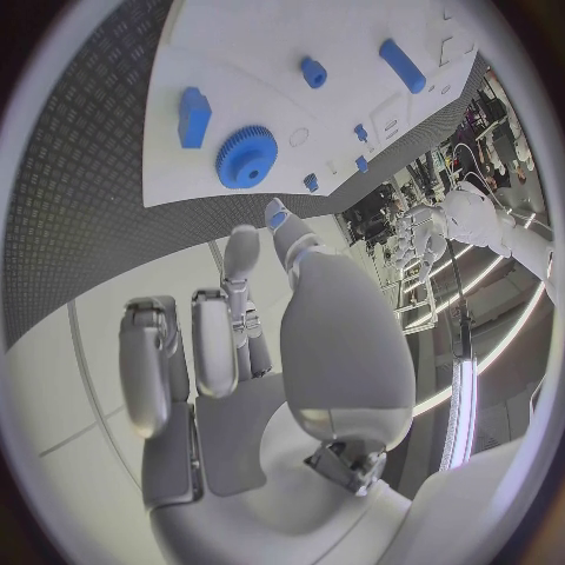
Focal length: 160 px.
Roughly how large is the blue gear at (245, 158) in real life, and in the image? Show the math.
True size ≈ 5.9 cm
Opposite edges: (221, 183), (270, 134)
Size in pixels = √((270 - 221)² + (183 - 134)²) = 69 px
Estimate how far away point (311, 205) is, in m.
0.415
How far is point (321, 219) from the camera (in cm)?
129.6
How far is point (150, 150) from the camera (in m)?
0.076
